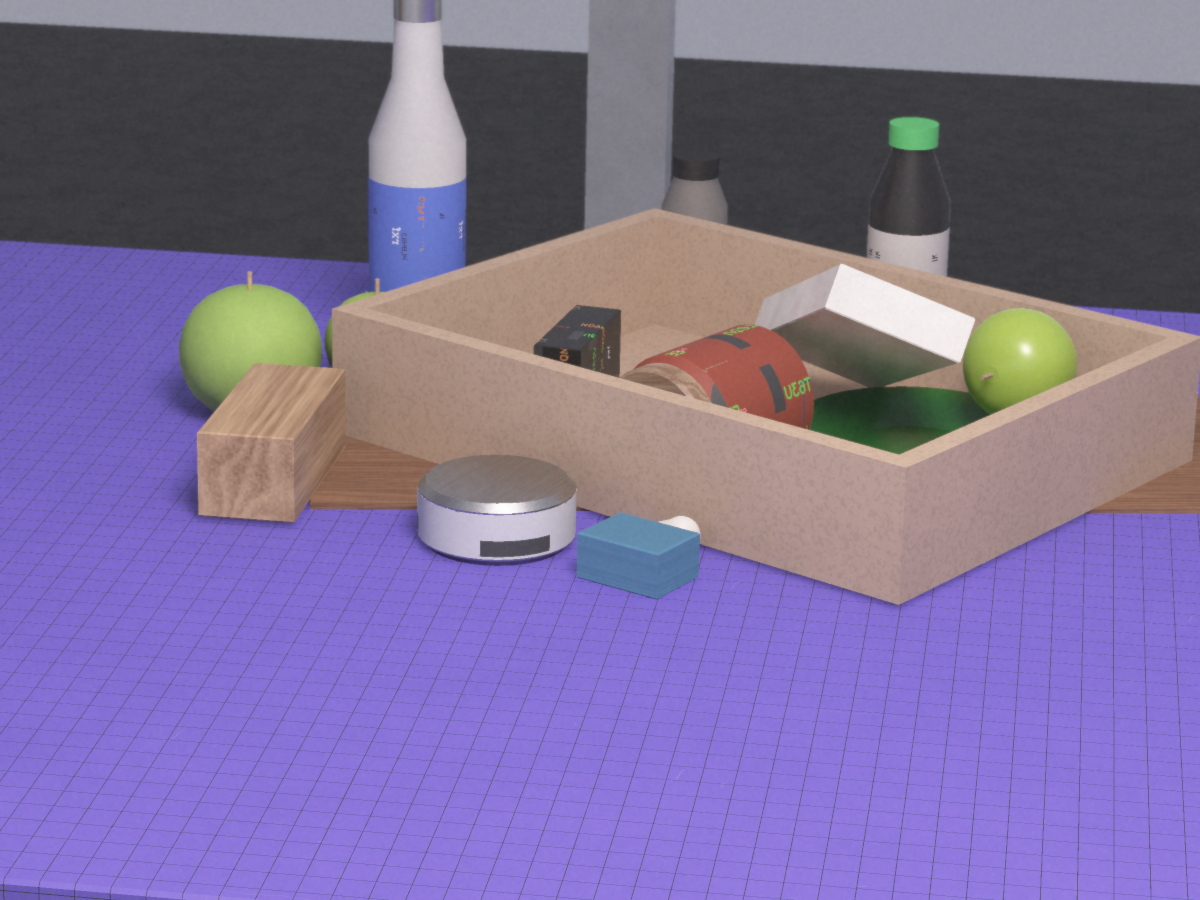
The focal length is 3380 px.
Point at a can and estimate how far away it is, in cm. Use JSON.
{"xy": [496, 510], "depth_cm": 177.2}
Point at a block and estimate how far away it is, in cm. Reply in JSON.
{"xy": [638, 555], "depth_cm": 174.3}
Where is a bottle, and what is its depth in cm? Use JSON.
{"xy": [416, 160], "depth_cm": 205.7}
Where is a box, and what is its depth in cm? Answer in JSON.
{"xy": [866, 327], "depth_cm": 186.3}
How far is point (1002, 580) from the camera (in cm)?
178.1
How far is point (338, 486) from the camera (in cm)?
188.7
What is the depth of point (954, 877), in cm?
145.3
